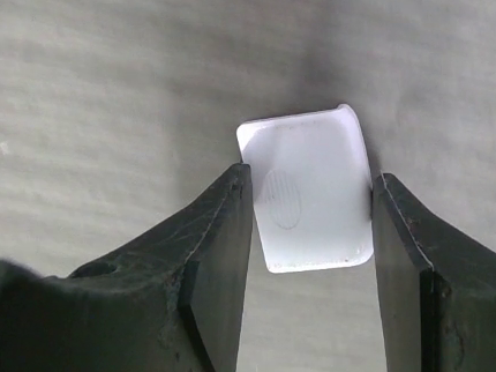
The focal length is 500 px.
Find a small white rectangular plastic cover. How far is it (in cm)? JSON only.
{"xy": [302, 165], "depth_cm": 14.5}
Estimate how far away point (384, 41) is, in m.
0.143
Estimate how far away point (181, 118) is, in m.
0.144
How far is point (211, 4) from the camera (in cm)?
13.5
